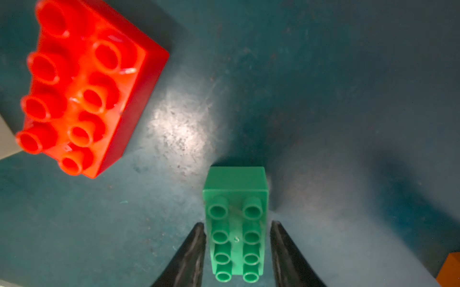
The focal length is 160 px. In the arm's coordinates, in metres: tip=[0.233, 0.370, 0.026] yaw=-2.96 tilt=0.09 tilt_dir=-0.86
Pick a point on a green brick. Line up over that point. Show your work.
Green brick: at (235, 190)
Where the gripper would land: (232, 233)
Offset right in the picture ~ 0.001 m
Offset up in the picture ~ 0.032 m
Picture right, in the arm's axes = (cos(yaw), sin(yaw)) = (cos(-2.96), sin(-2.96)) = (-0.984, -0.181)
Picture up, in the arm's axes = (-sin(yaw), cos(yaw)) = (0.181, -0.984)
Move = offset right * picture right + offset up * picture up = 0.001 * (-0.984, -0.181) + 0.032 * (0.181, -0.984) = (0.005, -0.032) m
Target = tip + move = (0.233, 0.370) + (0.005, -0.032) = (0.238, 0.338) m
Distance to move = sqrt(0.005**2 + (-0.032)**2) = 0.032 m
Lined up already (within 0.02 m)? 0.032 >= 0.02, so no
